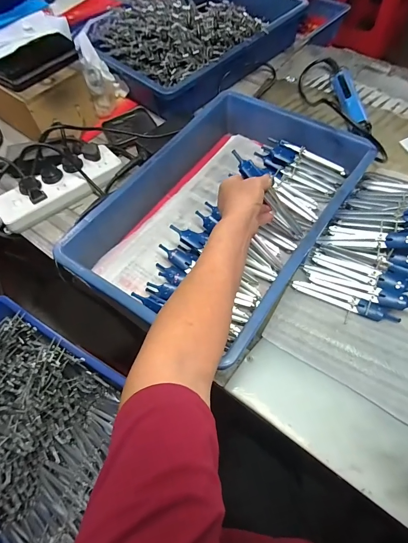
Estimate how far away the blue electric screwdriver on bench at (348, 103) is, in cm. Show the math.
Endpoints: (341, 68), (368, 130)
Real span ≈ 13.5 cm
Apparent span = √((368 − 341)² + (130 − 68)²) = 68 px
Focal length ≈ 310 px
Distance from the camera = focal length × real span / apparent span = 310 × 13.5 / 68 = 61.5 cm
